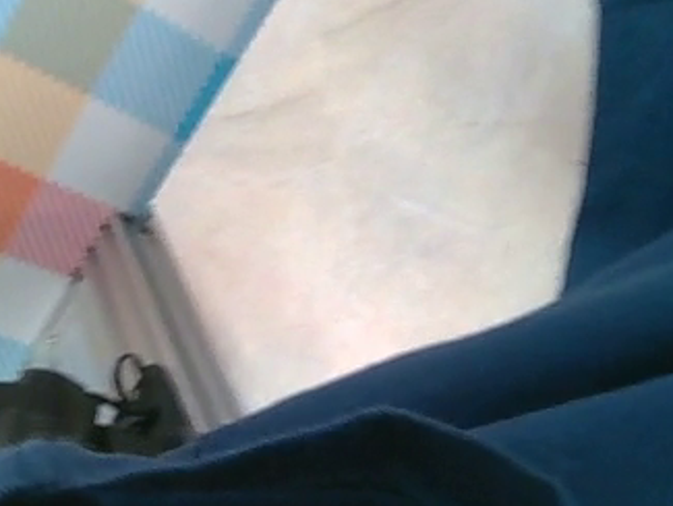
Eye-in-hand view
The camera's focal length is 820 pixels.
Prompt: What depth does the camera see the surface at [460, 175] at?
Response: The camera is 43.6 cm from the surface at [460, 175].

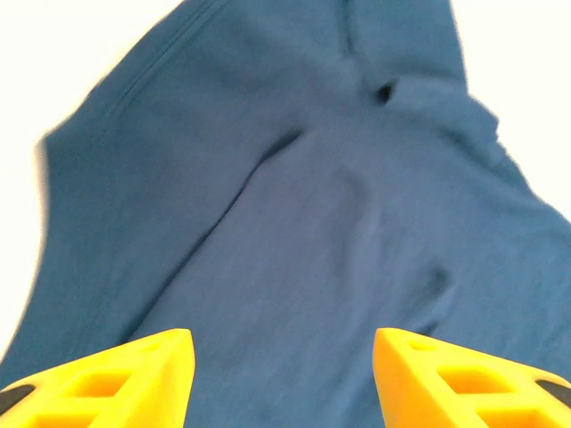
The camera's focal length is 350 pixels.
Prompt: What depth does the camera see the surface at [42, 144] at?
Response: The camera is 13.6 cm from the surface at [42, 144].

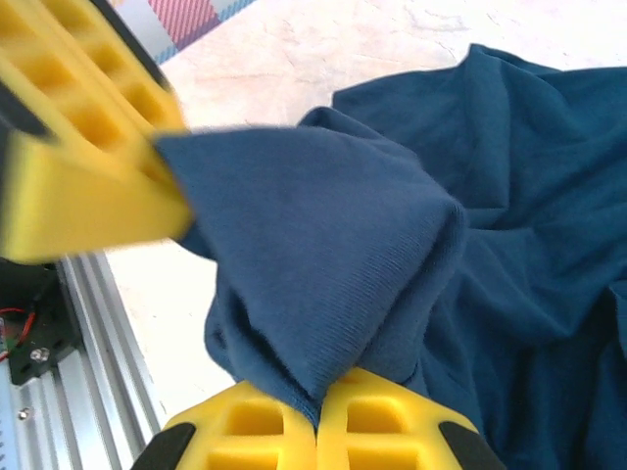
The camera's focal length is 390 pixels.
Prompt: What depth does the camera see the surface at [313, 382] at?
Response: The camera is 6.5 cm from the surface at [313, 382].

